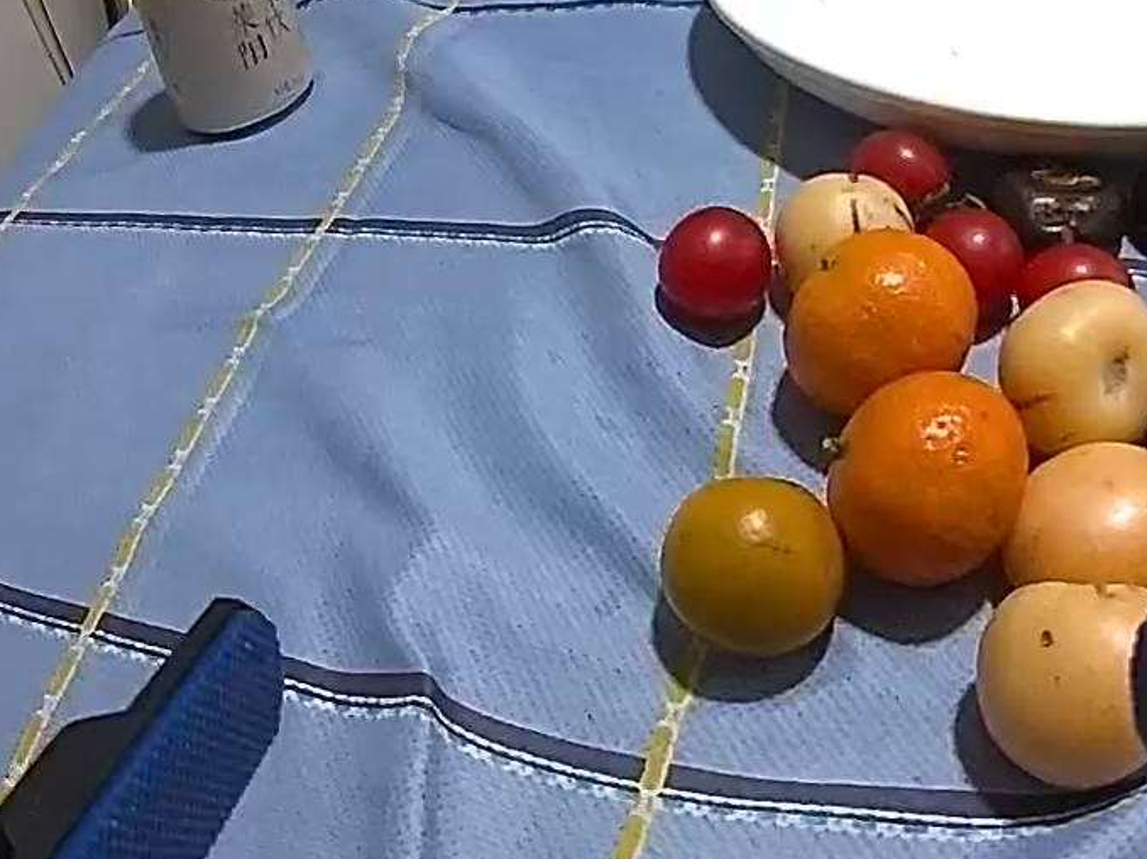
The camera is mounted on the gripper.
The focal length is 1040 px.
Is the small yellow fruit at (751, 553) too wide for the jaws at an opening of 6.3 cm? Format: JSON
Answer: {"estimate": false}
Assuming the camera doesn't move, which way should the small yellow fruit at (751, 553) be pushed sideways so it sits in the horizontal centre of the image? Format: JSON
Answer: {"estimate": "left"}
